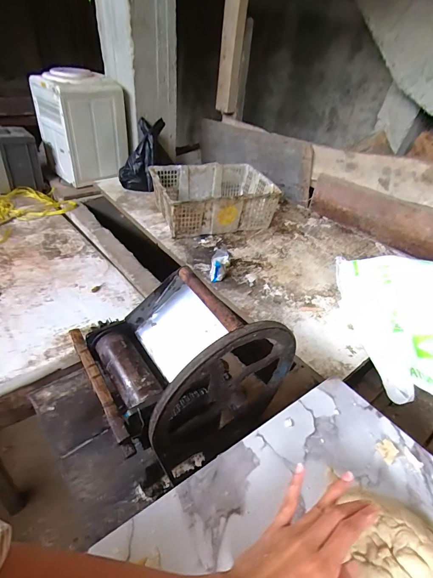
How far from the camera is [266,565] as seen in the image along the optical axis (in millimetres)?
278

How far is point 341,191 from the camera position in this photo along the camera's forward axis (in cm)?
147.2

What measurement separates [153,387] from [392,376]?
58.6cm

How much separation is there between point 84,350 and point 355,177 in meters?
1.354

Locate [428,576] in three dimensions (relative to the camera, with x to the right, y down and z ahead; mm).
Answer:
(191, 260, 294)

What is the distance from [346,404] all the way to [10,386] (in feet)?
2.388

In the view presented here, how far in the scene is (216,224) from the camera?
128.2cm

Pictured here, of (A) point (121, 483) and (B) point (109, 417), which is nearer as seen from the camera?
(B) point (109, 417)

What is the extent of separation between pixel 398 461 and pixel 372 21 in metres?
2.728

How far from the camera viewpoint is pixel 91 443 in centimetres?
64.5

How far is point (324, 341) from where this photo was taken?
90.2cm

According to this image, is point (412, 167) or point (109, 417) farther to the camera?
point (412, 167)

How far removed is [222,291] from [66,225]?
0.749 meters

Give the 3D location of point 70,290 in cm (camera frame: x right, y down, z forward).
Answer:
(-46.0, 0.3, 102.2)

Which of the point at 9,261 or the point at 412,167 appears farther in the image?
the point at 412,167

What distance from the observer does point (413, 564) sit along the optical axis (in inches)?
11.77

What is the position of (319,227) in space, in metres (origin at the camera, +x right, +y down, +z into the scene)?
(0.454, -0.272, 1.440)

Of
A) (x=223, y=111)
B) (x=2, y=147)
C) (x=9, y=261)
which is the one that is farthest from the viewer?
(x=223, y=111)

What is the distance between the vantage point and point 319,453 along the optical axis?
433 millimetres

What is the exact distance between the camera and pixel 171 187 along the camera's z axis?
1.461 m

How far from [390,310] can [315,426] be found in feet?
1.791

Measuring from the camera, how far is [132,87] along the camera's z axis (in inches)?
70.45

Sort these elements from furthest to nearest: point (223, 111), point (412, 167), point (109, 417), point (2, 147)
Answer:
point (223, 111), point (2, 147), point (412, 167), point (109, 417)
